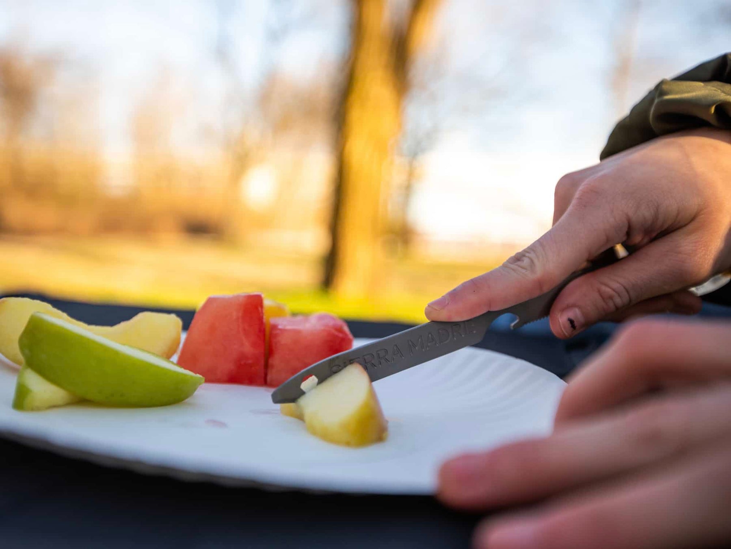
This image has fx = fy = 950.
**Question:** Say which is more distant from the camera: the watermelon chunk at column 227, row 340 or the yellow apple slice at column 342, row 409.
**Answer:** Looks like the watermelon chunk.

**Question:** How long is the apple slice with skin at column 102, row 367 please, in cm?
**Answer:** I'd say 6.5 centimeters.

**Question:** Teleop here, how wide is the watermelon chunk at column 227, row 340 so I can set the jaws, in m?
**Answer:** Maybe 0.035 meters.

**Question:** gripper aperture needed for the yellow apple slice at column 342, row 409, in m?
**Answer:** That'd be about 0.028 meters.

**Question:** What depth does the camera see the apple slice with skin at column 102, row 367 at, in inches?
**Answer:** About 13.4 inches.

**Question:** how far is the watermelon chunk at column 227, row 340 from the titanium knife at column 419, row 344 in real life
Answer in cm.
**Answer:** I'd say 9.2 centimeters.

